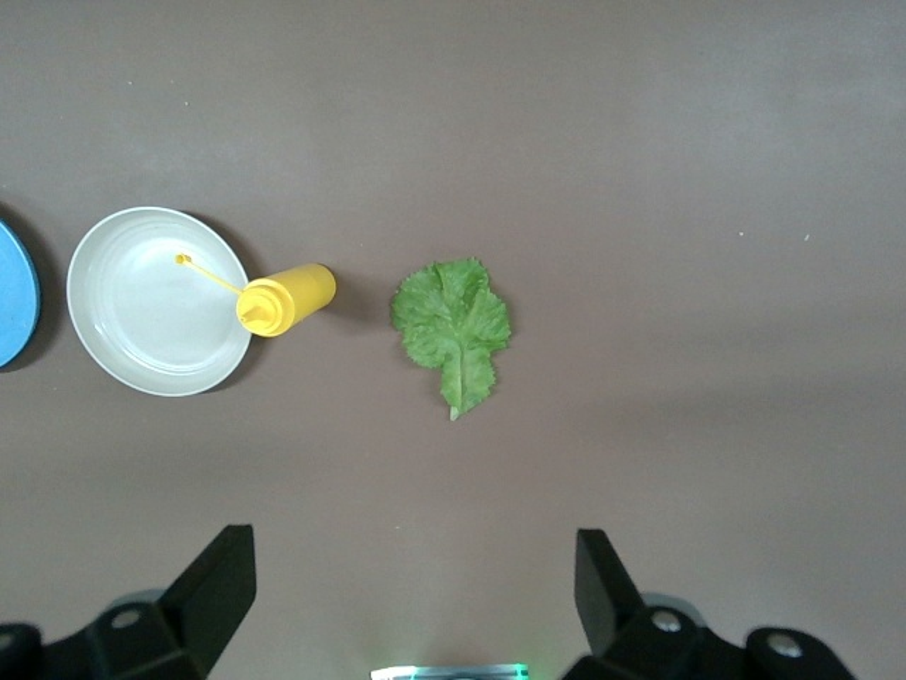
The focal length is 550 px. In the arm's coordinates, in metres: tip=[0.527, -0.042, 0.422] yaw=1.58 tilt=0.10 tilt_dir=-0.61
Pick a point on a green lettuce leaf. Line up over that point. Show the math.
Green lettuce leaf: at (448, 315)
Spot straight below the gripper: (464, 323)
Error right in the image ≈ -0.016 m
Error up in the image ≈ 0.008 m
Image right, in the arm's axes = (cos(yaw), sin(yaw)) = (cos(1.58), sin(1.58)) = (-0.009, 1.000)
Image up, in the arm's axes = (-sin(yaw), cos(yaw)) = (-1.000, -0.009)
Move = error right · image right + error up · image up = -0.016 · (-0.009, 1.000) + 0.008 · (-1.000, -0.009) = (-0.008, -0.016) m
Target = tip + move = (0.527, -0.042) + (-0.008, -0.016) = (0.519, -0.058) m
Length of the move = √((-0.008)² + (-0.016)²) = 0.018 m
Already lined up (within 0.02 m)? 0.018 < 0.02, so yes
